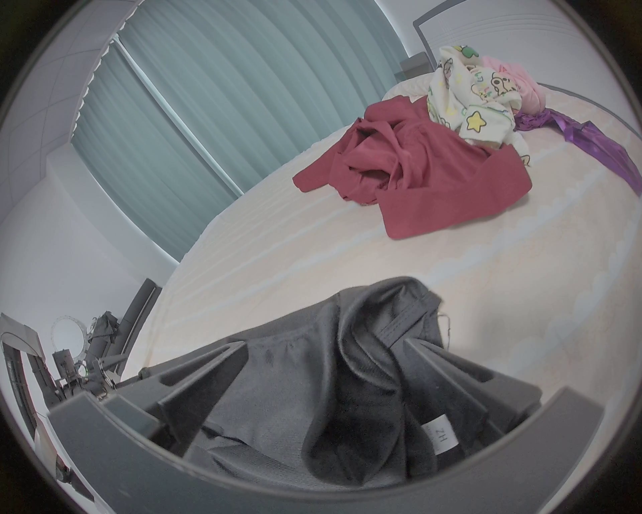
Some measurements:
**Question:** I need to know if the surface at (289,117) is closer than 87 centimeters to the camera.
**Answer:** nope

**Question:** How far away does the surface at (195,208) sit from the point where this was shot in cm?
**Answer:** 160

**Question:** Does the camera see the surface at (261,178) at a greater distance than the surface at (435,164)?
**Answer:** yep

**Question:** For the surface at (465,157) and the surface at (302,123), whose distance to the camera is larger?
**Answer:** surface at (302,123)

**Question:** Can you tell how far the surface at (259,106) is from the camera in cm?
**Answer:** 103

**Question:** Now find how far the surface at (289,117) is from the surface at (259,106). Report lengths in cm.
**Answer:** 25

